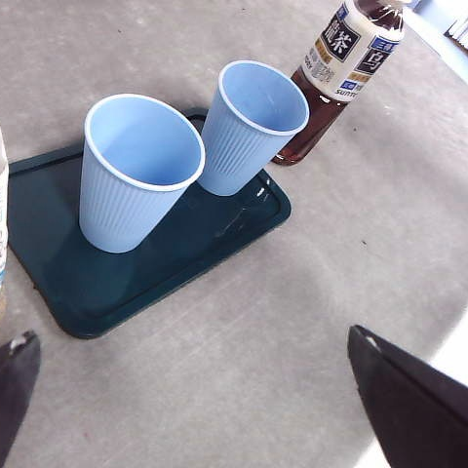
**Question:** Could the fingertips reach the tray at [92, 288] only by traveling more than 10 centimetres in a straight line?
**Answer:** yes

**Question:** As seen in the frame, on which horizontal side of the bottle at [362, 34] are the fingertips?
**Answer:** left

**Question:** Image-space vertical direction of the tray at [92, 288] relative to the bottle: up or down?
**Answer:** down

